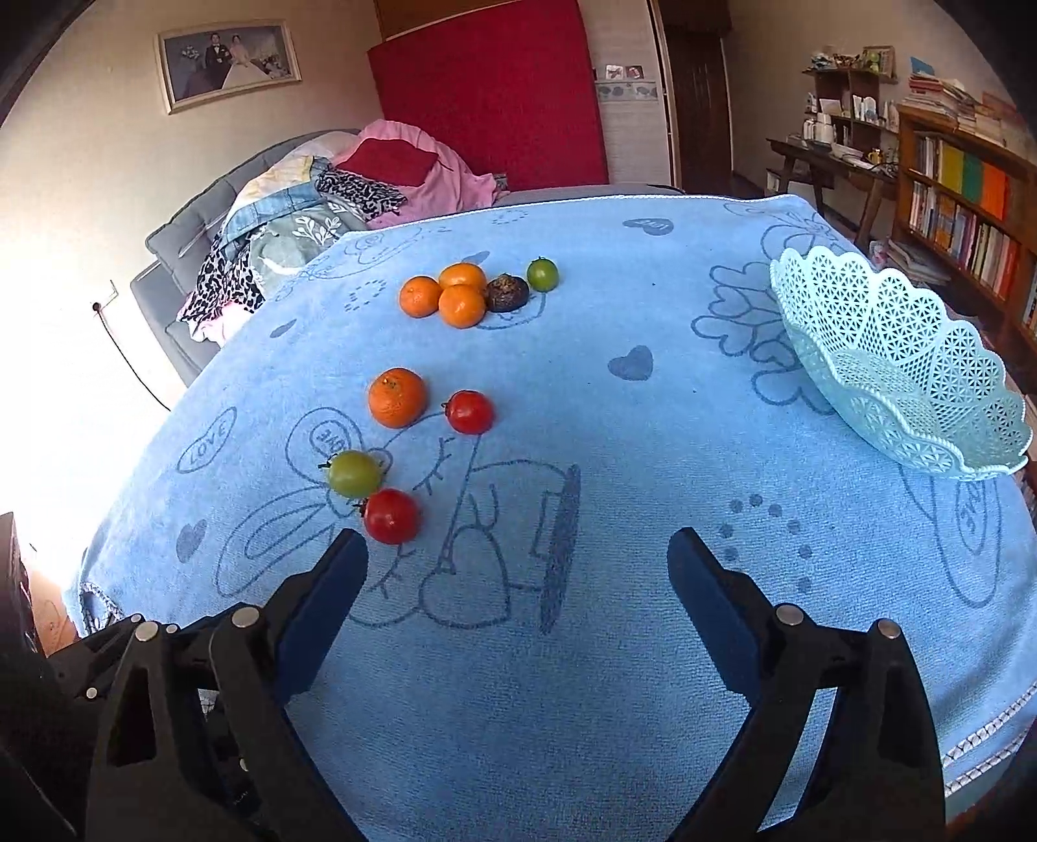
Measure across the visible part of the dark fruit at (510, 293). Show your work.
Real span ≈ 3.7 cm
Edges: (486, 293), (530, 293)
Span in pixels = 530 − 486 = 44 px
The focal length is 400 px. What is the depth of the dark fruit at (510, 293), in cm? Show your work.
Depth = focal length × real span ÷ span in pixels = 400 × 3.7 ÷ 44 = 33.6 cm
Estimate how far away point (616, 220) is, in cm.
45.5
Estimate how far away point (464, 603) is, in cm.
16.9
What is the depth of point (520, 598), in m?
0.167
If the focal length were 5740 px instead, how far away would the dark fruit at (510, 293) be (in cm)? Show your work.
Depth = focal length × real span ÷ span in pixels = 5740 × 3.7 ÷ 44 = 482.7 cm
